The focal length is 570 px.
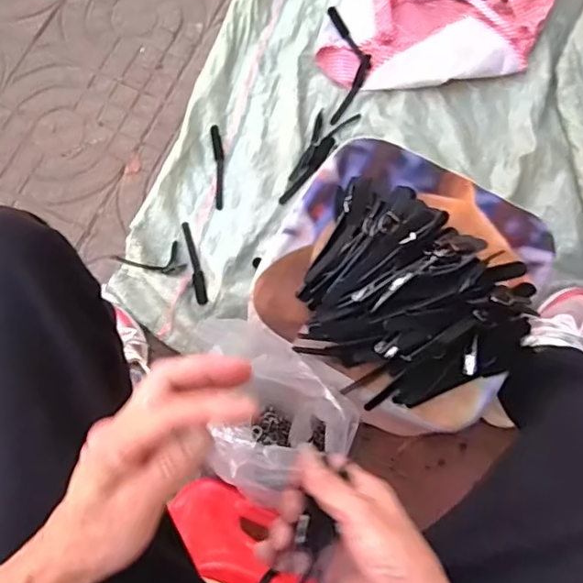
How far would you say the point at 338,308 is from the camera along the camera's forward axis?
0.545 m

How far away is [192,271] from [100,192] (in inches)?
7.82

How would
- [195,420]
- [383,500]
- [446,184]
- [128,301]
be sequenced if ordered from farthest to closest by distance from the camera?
[128,301]
[446,184]
[383,500]
[195,420]

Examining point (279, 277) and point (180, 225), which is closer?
point (279, 277)

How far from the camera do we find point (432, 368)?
21.79 inches

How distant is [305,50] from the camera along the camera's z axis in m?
0.957

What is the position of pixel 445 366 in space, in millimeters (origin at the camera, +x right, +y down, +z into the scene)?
(143, 70, 550)

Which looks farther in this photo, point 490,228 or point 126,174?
point 126,174

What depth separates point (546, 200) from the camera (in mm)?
923

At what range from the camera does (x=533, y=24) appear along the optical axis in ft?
3.201

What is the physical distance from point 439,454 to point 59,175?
0.707 meters

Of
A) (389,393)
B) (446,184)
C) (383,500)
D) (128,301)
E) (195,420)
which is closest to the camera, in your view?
(195,420)

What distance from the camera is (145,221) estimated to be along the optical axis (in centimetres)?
85.0

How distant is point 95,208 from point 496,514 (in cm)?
69.1

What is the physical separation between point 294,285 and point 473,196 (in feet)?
0.722

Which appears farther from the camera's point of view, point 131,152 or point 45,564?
point 131,152

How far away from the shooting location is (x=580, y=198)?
899mm

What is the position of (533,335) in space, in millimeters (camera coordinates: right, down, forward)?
(324, 57, 791)

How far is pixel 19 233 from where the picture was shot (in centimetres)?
36.4

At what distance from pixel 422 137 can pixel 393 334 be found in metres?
0.494

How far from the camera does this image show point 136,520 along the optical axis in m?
0.289

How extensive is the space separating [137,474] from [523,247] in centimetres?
48.1

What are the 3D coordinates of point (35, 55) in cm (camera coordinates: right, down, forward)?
(-43.7, -40.3, 92.0)
